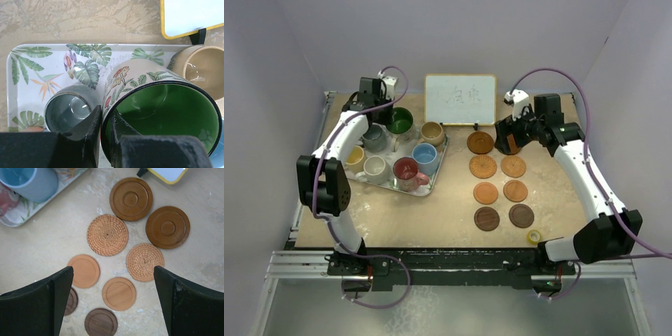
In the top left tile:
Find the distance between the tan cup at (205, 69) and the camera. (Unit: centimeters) 26.1 cm
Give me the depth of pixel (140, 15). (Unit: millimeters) 291 mm
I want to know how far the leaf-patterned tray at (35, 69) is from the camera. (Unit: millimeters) 305 mm
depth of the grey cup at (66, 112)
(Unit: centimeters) 28.4 cm
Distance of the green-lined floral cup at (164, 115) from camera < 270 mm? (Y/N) Y
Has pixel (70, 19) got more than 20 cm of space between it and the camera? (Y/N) Y
